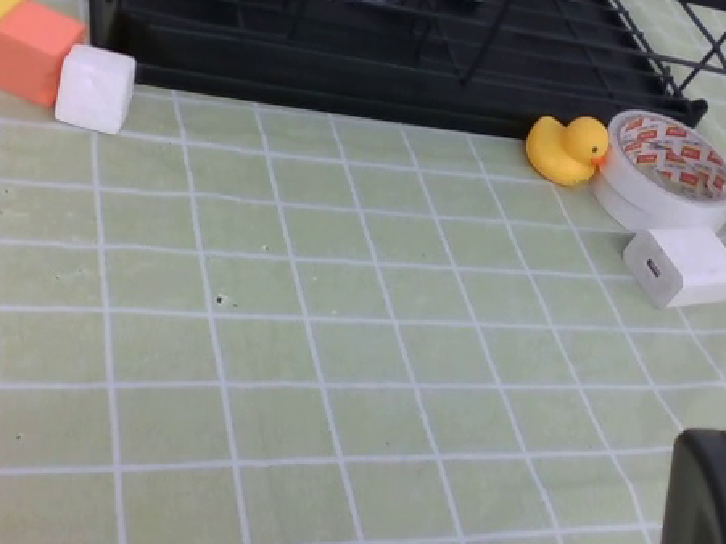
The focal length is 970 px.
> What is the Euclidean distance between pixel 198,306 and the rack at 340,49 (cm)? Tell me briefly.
Just about 23.4 centimetres.
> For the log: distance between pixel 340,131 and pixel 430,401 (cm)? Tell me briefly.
roughly 19.7 centimetres
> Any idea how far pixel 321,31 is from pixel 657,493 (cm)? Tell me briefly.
Around 34.7 centimetres, point to point.
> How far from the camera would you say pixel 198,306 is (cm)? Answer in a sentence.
I'd say 45.5 centimetres.
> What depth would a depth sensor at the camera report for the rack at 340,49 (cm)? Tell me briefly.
Looks like 61.6 centimetres.
